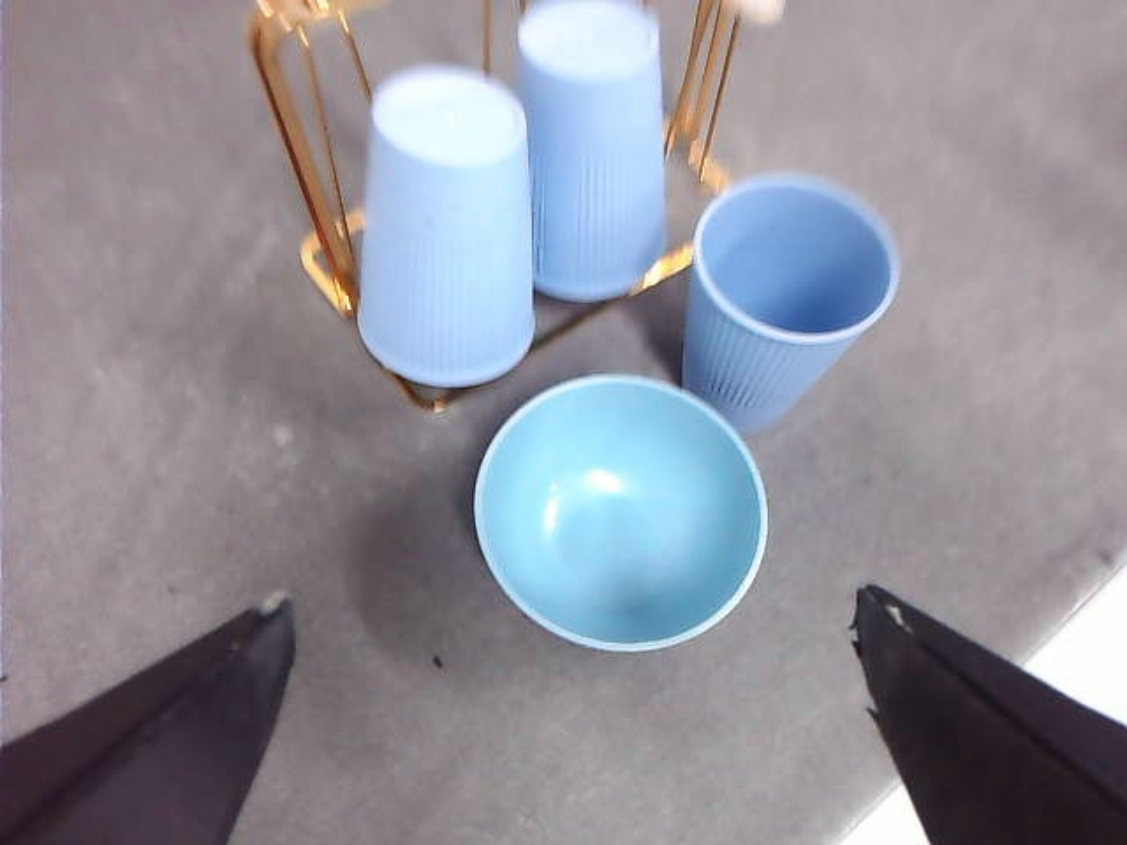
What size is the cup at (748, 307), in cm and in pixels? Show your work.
Real span ≈ 11.1 cm
Opposite edges: (684, 372), (858, 197)
Apparent span = sqrt((858 - 684)^2 + (372 - 197)^2) = 247 px
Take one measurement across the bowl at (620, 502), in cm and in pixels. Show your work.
Real span ≈ 11.9 cm
Opposite edges: (476, 513), (765, 513)
Apparent span = 765 - 476 = 289 px
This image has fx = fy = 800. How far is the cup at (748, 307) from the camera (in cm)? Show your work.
Depth = focal length * real span / apparent span = 800 * 11.1 / 247 = 36.0 cm
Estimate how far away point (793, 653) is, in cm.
36.2
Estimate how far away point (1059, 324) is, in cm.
45.4
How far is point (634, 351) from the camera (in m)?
0.433
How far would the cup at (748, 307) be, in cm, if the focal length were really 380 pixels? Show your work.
Depth = focal length * real span / apparent span = 380 * 11.1 / 247 = 17.1 cm
